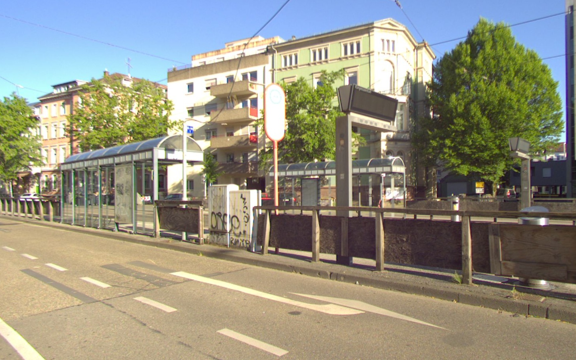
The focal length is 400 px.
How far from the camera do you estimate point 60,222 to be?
1925 cm

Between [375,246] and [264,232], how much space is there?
109 inches

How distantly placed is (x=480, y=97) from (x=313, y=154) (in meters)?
13.4

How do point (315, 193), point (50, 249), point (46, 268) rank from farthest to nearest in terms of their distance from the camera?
point (315, 193), point (50, 249), point (46, 268)

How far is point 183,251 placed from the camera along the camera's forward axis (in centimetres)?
957

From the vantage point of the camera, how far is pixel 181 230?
35.1 ft

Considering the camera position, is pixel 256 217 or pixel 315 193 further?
pixel 315 193

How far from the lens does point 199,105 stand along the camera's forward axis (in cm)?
4634

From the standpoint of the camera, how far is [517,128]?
1200 inches

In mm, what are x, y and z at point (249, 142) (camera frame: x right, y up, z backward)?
(-3826, 3683, -40899)

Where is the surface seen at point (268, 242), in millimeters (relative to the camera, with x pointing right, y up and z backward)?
(-389, -1267, -8342)

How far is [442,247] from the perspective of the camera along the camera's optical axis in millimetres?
5621

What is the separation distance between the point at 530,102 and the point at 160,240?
31518mm

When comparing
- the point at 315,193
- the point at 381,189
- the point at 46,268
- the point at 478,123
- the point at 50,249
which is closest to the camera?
the point at 46,268

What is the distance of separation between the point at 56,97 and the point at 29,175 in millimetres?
13696

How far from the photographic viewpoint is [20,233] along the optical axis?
51.0 feet

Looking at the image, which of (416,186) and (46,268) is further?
(416,186)

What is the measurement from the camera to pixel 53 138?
205 ft

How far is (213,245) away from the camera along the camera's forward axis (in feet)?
31.8

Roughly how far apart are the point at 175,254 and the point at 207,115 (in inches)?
1551

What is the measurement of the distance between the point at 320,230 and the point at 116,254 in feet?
17.3

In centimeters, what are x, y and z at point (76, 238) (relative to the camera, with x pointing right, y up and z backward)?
(-679, -185, -1329)

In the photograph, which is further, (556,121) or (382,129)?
(556,121)
